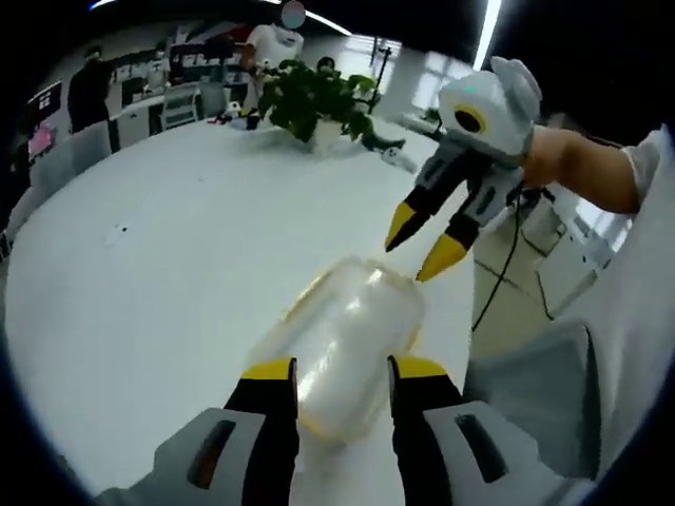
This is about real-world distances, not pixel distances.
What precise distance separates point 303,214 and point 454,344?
0.33 meters

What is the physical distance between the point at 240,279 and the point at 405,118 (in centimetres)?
393.8

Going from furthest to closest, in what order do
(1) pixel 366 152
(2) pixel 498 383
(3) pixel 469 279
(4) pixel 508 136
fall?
(1) pixel 366 152 → (3) pixel 469 279 → (2) pixel 498 383 → (4) pixel 508 136

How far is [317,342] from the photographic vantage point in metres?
0.24

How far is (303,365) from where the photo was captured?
215 millimetres

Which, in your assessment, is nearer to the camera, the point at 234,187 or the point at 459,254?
the point at 459,254

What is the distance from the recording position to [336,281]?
30.9cm

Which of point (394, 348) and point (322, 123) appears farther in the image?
point (322, 123)

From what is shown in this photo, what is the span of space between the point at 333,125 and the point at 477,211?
537 mm

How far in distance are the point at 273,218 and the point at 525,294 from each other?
2521 mm

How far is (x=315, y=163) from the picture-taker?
1.882 ft

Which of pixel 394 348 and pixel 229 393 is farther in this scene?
pixel 394 348

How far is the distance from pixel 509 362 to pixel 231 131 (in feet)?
3.28

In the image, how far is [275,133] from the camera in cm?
71.9

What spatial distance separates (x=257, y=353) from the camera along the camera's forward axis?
210 mm

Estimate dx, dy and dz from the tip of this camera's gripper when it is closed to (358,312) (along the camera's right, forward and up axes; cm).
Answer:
(2.2, 15.7, -2.5)

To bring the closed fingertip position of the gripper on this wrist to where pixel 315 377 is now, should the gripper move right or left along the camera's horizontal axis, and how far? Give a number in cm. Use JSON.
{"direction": "left", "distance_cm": 2.6}

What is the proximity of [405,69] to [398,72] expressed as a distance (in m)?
0.20

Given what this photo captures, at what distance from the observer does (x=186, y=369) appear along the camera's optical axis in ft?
0.55

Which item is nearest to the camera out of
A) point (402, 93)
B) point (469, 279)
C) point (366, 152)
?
point (469, 279)

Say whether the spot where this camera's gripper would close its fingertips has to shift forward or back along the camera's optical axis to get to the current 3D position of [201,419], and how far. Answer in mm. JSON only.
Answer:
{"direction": "back", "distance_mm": 78}

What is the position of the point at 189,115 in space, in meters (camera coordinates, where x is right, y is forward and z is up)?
(-1.857, 1.825, 1.674)

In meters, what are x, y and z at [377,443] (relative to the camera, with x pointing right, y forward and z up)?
(0.035, 0.166, -0.194)

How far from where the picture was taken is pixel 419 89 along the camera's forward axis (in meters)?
3.75

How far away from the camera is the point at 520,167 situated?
0.13 metres

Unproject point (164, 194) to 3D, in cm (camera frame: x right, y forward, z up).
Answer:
(-37.5, 34.4, 12.5)

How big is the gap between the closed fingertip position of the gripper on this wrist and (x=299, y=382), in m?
0.12
